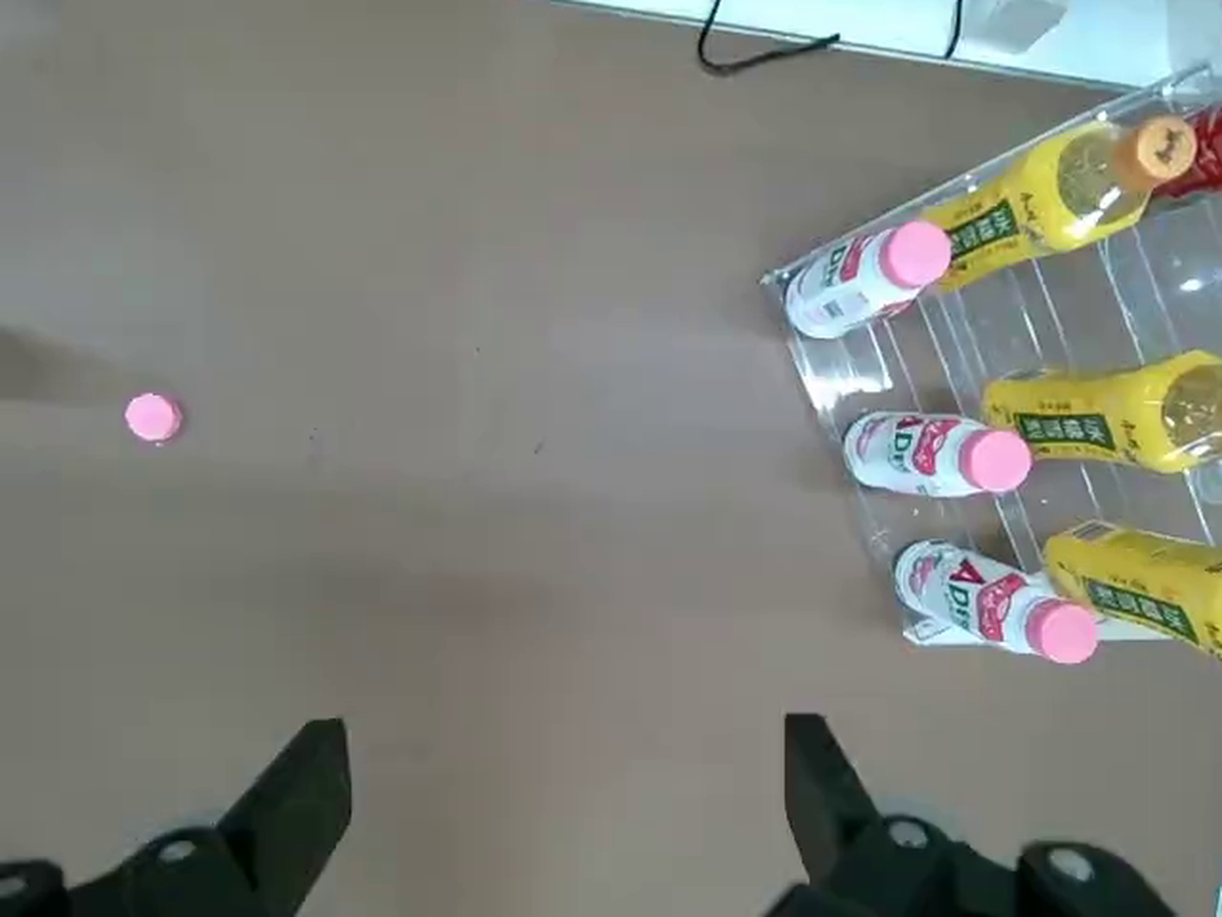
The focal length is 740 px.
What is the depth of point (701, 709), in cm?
66.1
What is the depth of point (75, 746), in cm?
63.9
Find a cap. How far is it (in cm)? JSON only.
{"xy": [155, 415], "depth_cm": 62.2}
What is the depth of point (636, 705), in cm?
65.8
